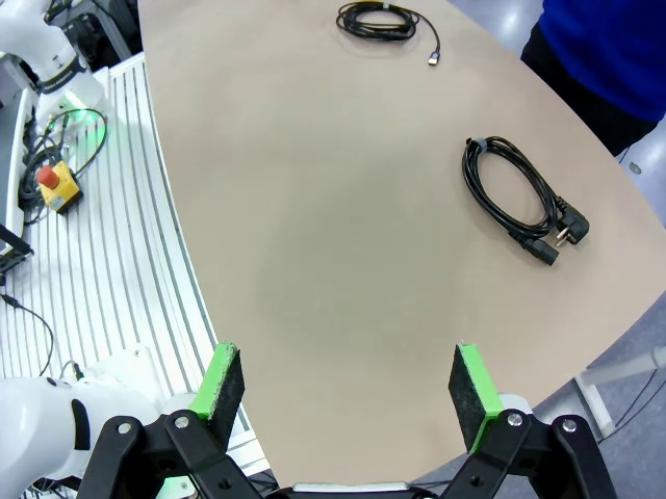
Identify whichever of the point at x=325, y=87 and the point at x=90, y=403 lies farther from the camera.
point at x=325, y=87
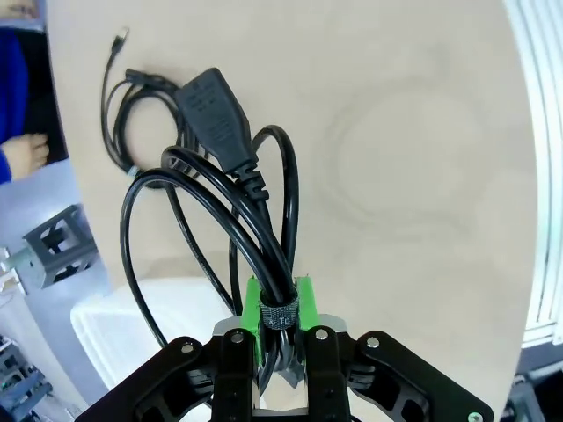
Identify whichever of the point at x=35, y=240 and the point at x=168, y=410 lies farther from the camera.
point at x=35, y=240
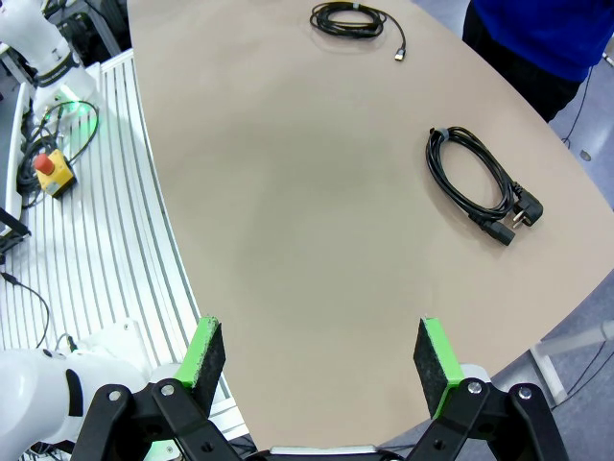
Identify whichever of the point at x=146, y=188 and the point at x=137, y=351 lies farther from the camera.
point at x=146, y=188
